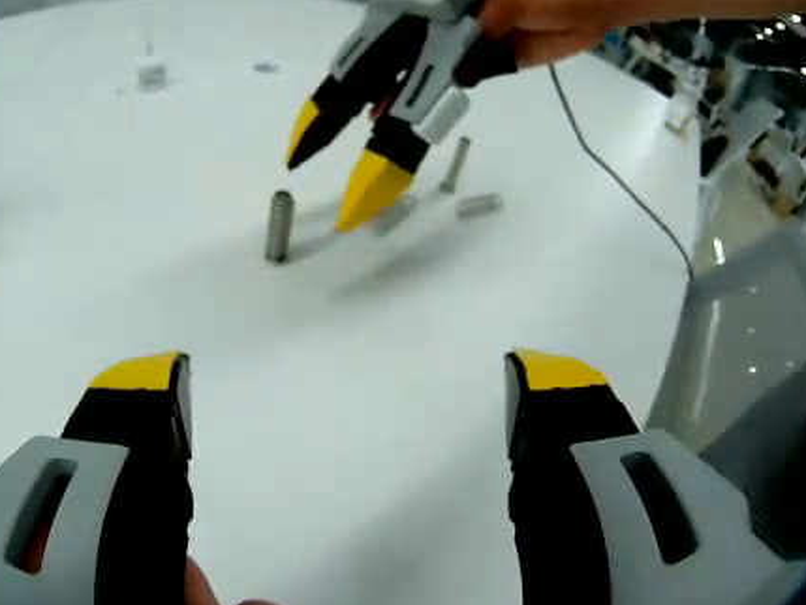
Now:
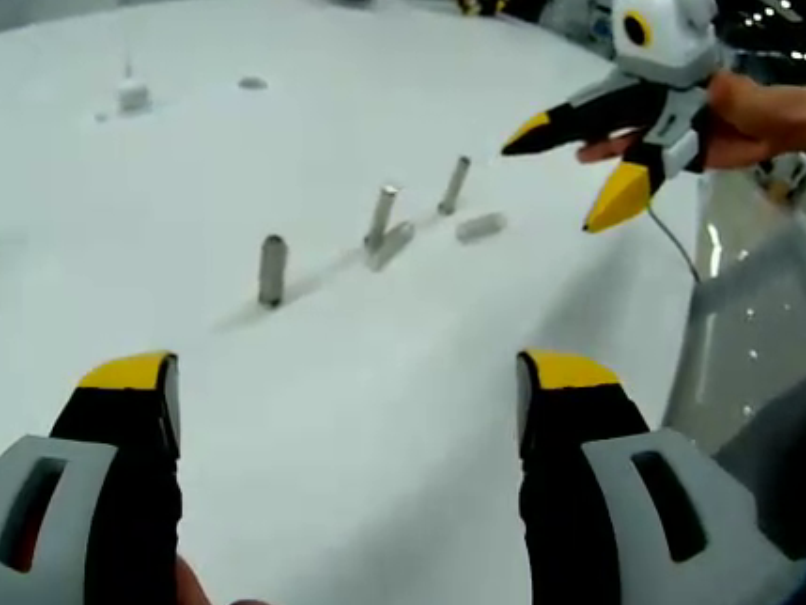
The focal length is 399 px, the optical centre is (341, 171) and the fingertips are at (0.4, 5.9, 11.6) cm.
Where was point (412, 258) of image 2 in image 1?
[413, 229]
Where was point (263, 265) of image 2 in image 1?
[271, 220]
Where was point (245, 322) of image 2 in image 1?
[251, 276]
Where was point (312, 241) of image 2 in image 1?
[318, 207]
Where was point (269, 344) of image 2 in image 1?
[274, 297]
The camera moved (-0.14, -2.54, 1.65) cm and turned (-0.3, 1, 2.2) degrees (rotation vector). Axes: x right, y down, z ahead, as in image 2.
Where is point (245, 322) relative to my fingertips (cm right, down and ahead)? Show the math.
In image 1: (251, 276)
Lens distortion: too large to triangulate
Depth ≈ 23.8 cm
Right of the camera ≈ -6.1 cm
Down from the camera ≈ 9.7 cm
From the fingertips = (right, down, depth) - fingertips = (-6.1, 9.7, 23.8) - (0.4, 5.9, 11.6) = (-6.5, 3.8, 12.2) cm
Between the fingers? no
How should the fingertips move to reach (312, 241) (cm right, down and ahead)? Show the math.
In image 1: (318, 207)
Lens distortion: small
Without the rotation = (318, 207) rotated by (0.3, -1, -2.2) degrees = (312, 206)
Disparity in y = 206 - 241 = -35 px
Pixels from centre = 206 - 171 = 35 px
Depth = (focal length × move down - pixels from centre × move ahead) / disparity = (399 × (-2.54) - 35 × 1.65) / (-35) = (-1013.46 - 57.75) / (-35) = -1071.21 / (-35) = 30.6 cm
Right of the camera = (x - centre x) × depth / focal length = (312 - 341) × 30.6 / 399 = -2.2 cm
Down from the camera = (y - centre y) × depth / focal length = (241 - 171) × 30.6 / 399 = 5.4 cm
From the fingertips = (right, down, depth) - fingertips = (-2.2, 5.4, 30.6) - (0.4, 5.9, 11.6) = (-2.6, -0.5, 19.0) cm
Between the fingers? no
